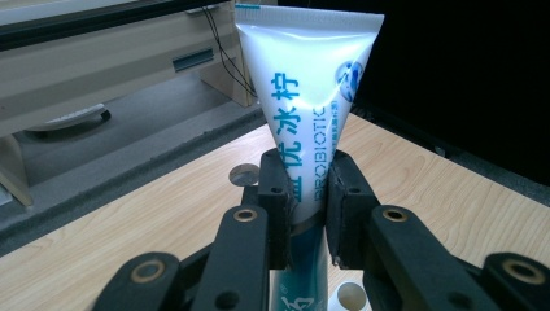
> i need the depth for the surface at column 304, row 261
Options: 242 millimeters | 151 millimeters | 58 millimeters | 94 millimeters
94 millimeters
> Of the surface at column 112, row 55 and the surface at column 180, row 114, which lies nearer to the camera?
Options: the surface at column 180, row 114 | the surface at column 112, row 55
the surface at column 112, row 55
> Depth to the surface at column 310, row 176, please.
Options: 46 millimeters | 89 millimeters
89 millimeters
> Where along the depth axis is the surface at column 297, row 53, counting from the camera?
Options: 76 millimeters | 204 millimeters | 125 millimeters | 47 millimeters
76 millimeters
